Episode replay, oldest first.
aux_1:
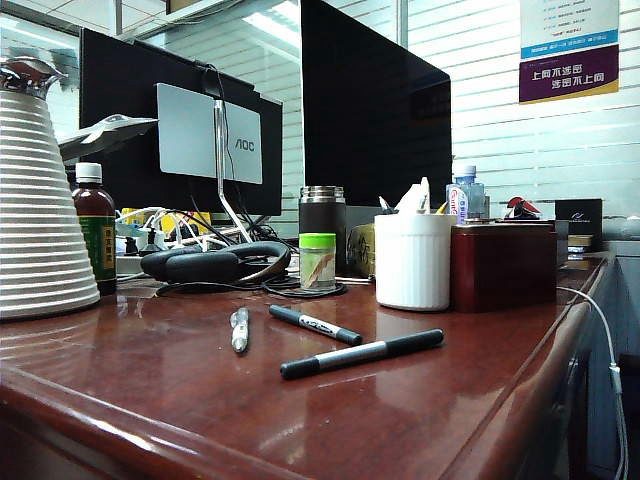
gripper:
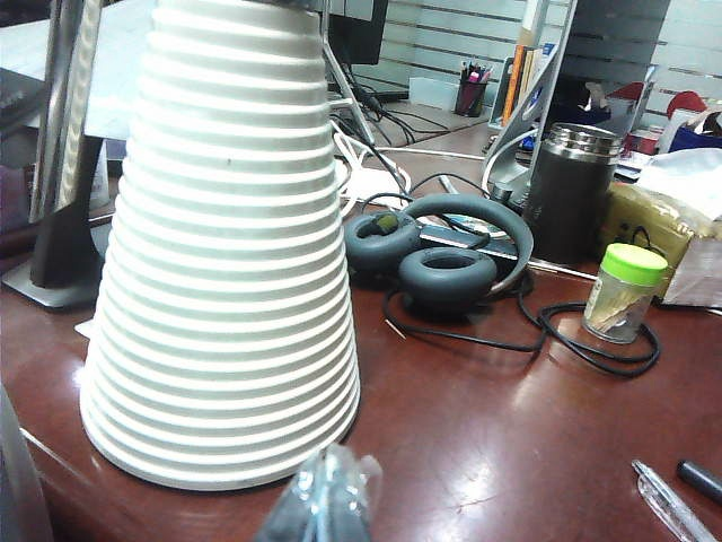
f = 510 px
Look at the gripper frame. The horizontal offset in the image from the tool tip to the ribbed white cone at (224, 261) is six centimetres to the left.
